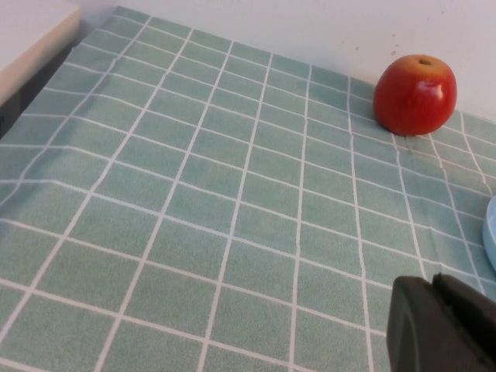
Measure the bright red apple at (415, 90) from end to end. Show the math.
Actual size: about 7.8 cm
Opposite edges: (415, 55), (415, 135)
Size in pixels = 135 - 55 = 80 px
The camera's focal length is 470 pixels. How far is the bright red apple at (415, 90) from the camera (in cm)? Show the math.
Depth = focal length * actual size / size in pixels = 470 * 7.8 / 80 = 45.8 cm
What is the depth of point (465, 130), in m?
0.55
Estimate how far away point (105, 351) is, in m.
0.23
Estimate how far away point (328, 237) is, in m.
0.34
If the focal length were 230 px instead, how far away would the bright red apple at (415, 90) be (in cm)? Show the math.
Depth = focal length * actual size / size in pixels = 230 * 7.8 / 80 = 22.4 cm
